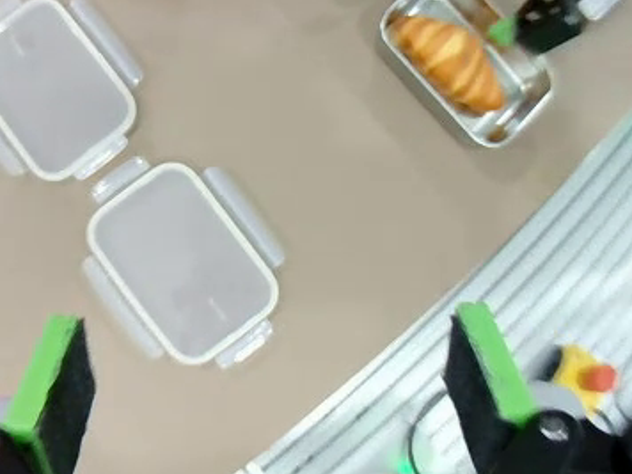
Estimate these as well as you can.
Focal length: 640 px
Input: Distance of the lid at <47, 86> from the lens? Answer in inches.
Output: The camera is 26 inches from the lid at <47, 86>.
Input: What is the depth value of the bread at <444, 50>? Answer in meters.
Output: The depth is 0.65 meters.
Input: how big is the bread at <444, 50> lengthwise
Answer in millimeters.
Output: Roughly 137 millimeters.
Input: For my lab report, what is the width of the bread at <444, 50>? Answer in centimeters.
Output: Something like 7 centimeters.
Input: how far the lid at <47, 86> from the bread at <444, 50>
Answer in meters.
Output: Best guess: 0.42 meters.
